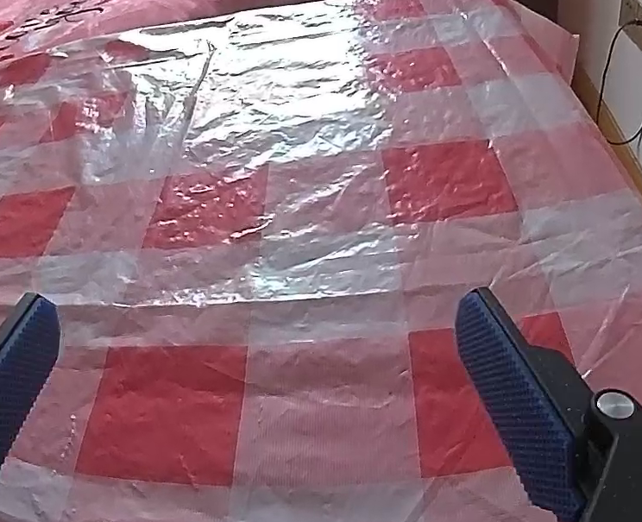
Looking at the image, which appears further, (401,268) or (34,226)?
(34,226)

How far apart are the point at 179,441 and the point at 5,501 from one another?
0.231ft

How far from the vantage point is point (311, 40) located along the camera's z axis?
0.37 meters

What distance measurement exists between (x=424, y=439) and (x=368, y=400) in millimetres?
24

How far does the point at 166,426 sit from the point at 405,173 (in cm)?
15.6

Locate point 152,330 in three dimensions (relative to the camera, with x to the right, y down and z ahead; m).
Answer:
(-0.066, 0.029, 0.204)

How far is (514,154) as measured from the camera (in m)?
0.25

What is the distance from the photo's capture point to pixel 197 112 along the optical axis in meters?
0.32

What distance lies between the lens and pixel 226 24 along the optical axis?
41.8 cm

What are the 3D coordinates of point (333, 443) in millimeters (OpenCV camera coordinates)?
(5, 59, 165)

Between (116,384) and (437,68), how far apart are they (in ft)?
0.85

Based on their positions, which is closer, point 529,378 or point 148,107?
point 529,378

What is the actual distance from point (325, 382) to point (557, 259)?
10.3 centimetres

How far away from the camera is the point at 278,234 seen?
0.23m

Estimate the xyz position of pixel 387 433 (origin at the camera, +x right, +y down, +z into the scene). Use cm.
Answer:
(2.2, 5.6, 16.5)

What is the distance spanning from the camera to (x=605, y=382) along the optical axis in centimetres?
16.1

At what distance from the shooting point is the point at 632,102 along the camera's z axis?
38.89 inches

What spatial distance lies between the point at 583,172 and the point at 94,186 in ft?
0.85

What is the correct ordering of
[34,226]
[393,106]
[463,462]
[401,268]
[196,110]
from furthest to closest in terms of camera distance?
1. [196,110]
2. [393,106]
3. [34,226]
4. [401,268]
5. [463,462]

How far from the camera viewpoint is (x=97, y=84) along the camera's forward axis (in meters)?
0.38

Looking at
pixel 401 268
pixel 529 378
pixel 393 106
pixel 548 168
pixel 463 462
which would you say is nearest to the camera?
pixel 529 378

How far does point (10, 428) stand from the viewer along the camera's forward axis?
85 mm

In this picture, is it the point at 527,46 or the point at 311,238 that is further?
the point at 527,46
